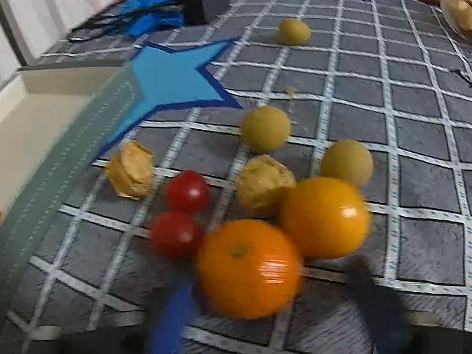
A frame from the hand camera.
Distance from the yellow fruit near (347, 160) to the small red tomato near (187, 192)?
0.077 m
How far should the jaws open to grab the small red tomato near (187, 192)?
0.021 m
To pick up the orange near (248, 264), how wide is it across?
0.038 m
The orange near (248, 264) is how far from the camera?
0.098 m
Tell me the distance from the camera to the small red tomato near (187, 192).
0.135 m
